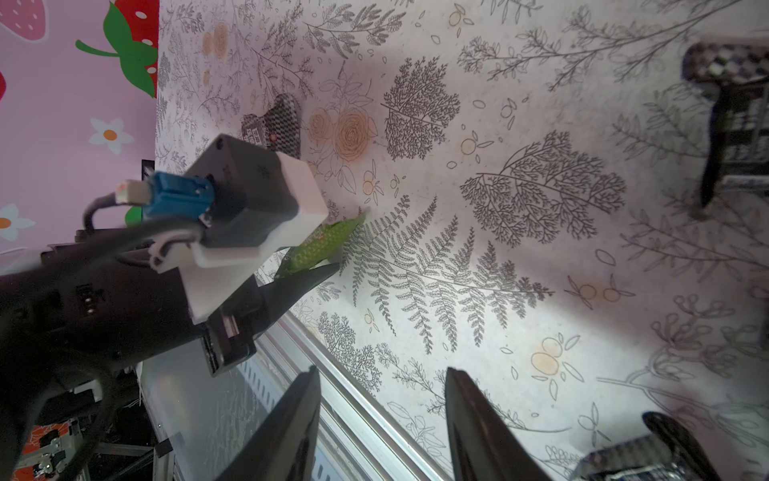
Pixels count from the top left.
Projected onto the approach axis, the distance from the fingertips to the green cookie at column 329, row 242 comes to 12 cm.
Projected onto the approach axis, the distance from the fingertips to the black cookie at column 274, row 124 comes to 21 cm.
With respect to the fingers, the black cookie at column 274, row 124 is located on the left.
